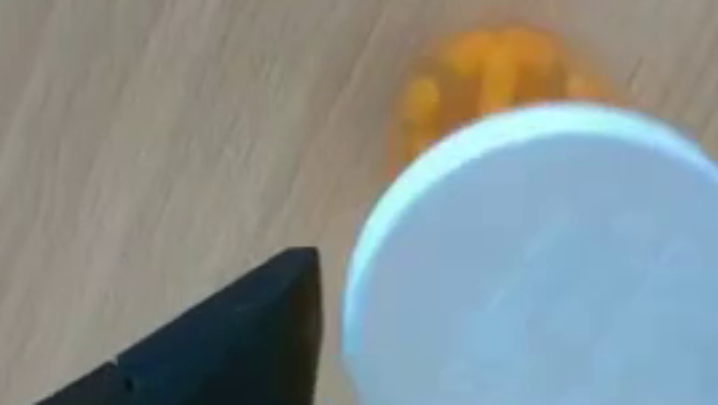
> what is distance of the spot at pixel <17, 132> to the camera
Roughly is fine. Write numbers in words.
Sixteen centimetres.
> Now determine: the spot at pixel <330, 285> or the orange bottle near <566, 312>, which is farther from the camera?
The spot at pixel <330, 285>.
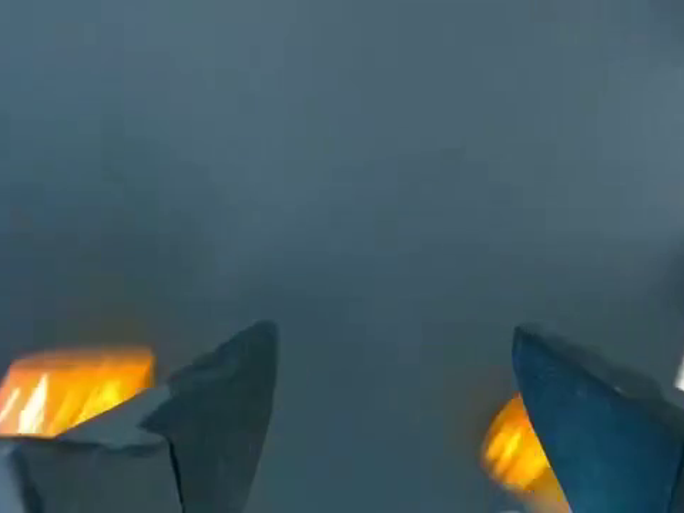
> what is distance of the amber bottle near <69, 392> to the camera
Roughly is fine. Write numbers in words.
Fifteen centimetres.
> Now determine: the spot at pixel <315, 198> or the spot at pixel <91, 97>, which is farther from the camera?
The spot at pixel <315, 198>.
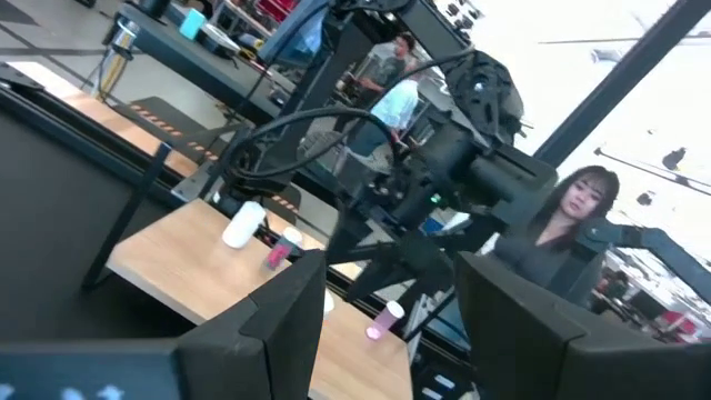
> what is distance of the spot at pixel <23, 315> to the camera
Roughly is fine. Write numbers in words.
Thirty centimetres.
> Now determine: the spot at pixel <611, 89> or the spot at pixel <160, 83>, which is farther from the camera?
The spot at pixel <160, 83>.
